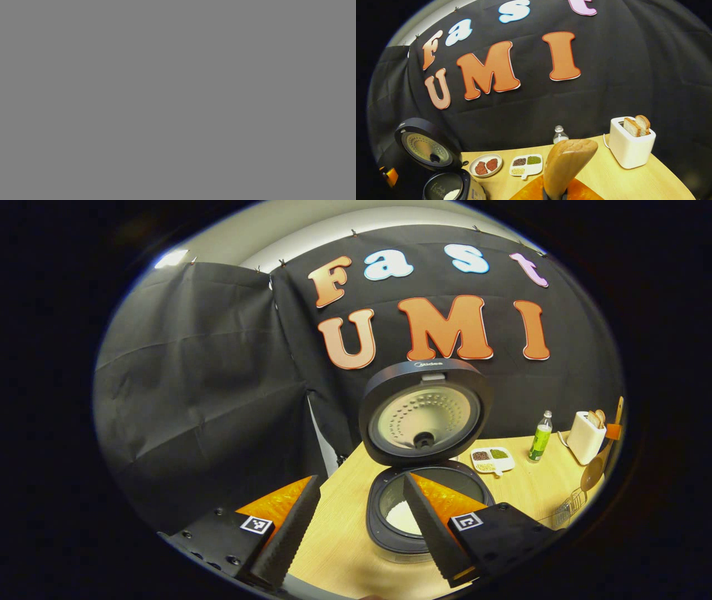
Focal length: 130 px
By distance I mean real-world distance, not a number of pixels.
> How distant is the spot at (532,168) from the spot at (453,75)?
Just about 76.1 centimeters.
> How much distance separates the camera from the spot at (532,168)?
The spot at (532,168) sits about 48.3 centimeters away.
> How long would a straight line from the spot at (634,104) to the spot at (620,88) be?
Best guess: 15.8 centimeters.
